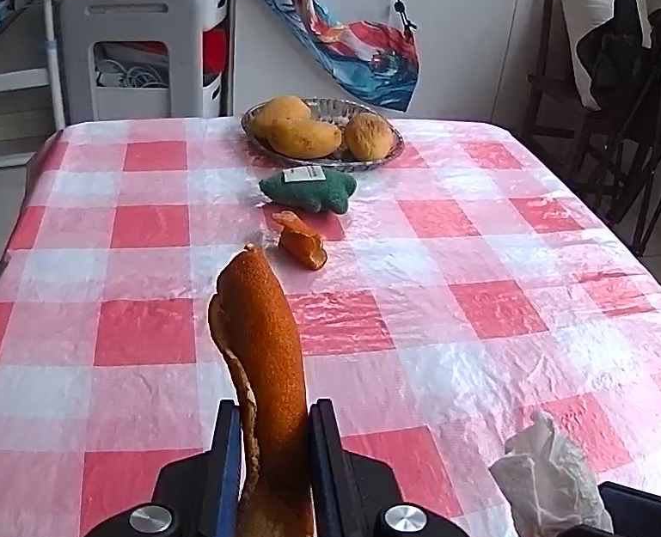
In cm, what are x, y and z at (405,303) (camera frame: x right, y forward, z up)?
(4.8, 33.7, -2.2)

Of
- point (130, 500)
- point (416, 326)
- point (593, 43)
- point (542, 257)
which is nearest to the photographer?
point (130, 500)

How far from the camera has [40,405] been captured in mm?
231

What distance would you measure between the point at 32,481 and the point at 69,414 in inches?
1.65

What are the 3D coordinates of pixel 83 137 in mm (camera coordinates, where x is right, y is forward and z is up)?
(-235, 461, 129)

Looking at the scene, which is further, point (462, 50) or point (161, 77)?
point (462, 50)

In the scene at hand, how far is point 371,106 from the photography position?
1.368 m

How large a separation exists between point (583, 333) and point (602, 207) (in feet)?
4.146

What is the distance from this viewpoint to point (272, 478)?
11.0cm

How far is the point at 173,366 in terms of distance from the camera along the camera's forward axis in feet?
0.880

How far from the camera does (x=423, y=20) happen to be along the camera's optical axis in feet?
4.258

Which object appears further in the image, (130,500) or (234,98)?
(234,98)

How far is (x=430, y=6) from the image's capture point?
127.7cm

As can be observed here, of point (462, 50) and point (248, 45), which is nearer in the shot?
point (248, 45)

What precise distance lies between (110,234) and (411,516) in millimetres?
328

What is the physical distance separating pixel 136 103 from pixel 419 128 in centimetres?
87.6

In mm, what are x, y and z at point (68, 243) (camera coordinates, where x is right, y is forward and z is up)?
(-181, 336, 18)

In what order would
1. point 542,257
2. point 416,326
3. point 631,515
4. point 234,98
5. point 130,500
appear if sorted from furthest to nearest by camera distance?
point 234,98 > point 542,257 > point 416,326 > point 130,500 > point 631,515

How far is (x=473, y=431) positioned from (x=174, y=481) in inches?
8.07

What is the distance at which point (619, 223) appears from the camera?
1386 millimetres

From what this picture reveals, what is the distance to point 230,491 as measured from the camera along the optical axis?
8.9 cm

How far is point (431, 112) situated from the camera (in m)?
1.486

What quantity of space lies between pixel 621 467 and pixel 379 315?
17.3 centimetres
